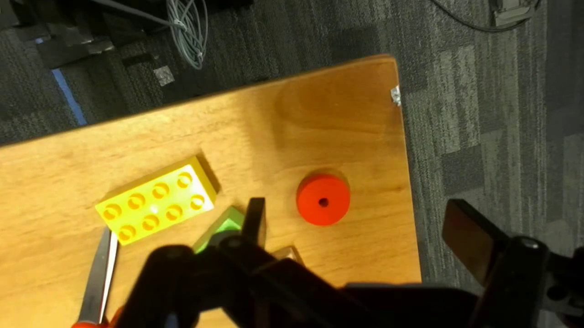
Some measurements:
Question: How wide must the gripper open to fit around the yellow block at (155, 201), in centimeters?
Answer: Looks like 3.4 cm.

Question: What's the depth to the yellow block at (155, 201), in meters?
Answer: 0.201 m or so.

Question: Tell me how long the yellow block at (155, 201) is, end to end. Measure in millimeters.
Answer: Looks like 67 mm.

